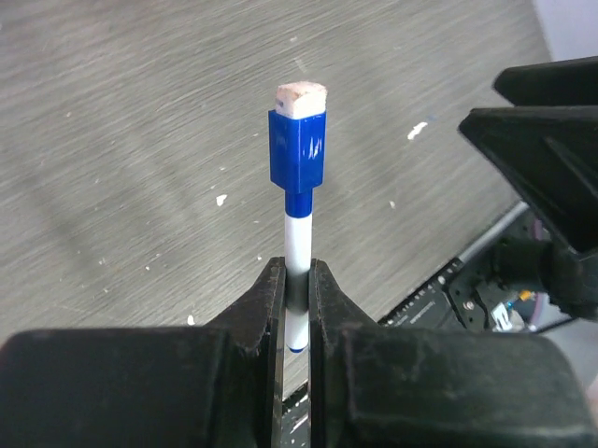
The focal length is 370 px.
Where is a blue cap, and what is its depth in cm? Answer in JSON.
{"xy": [295, 139], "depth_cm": 9.8}
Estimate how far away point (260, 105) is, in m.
0.336
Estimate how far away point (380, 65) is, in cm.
39.2
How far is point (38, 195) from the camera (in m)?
0.266
